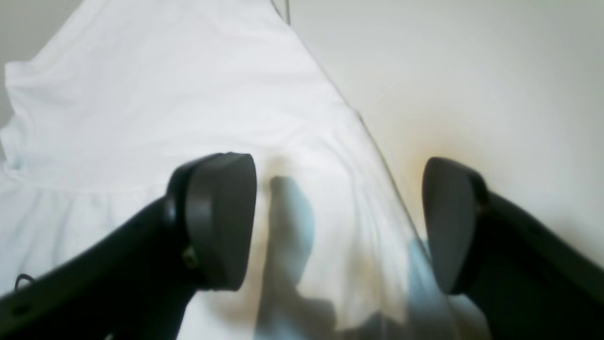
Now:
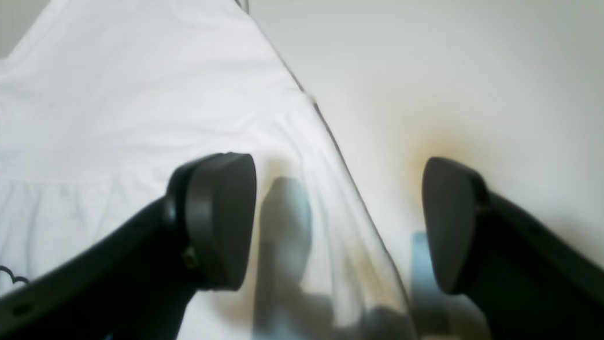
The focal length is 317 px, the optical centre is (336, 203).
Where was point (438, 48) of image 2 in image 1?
[493, 67]
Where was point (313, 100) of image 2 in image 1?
[359, 116]
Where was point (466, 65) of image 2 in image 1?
[523, 85]
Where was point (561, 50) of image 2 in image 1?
out of view
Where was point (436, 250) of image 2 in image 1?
on the gripper
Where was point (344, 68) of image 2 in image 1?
[392, 84]
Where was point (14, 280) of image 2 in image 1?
hidden
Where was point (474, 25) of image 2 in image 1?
[532, 44]
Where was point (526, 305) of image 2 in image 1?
on the gripper
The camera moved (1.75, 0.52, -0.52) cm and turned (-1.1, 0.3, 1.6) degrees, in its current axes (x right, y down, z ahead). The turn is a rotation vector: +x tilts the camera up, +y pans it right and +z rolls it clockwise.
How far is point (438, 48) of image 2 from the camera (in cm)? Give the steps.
In image 1: (493, 67)
Lens distortion: small
With the camera's turn undone = (493, 67) rotated by (1.1, -0.3, -1.6) degrees = (488, 56)
Parallax in x = 488 - 438 = 50 px
Pixels from centre = 488 - 336 = 152 px
Depth = (focal length * move right - pixels from centre * move ahead) / parallax = (317 * 1.75 - 152 * (-0.52)) / 50 = (554.75 - (-79.04)) / 50 = 633.79 / 50 = 12.7 cm
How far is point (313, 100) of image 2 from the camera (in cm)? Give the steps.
In image 1: (359, 116)
Lens distortion: small
With the camera's turn undone = (359, 116) rotated by (1.1, -0.3, -1.6) degrees = (355, 109)
Parallax in x = 355 - 313 = 42 px
Pixels from centre = 355 - 336 = 19 px
Depth = (focal length * move right - pixels from centre * move ahead) / parallax = (317 * 1.75 - 19 * (-0.52)) / 42 = (554.75 - (-9.88)) / 42 = 564.63 / 42 = 13.4 cm
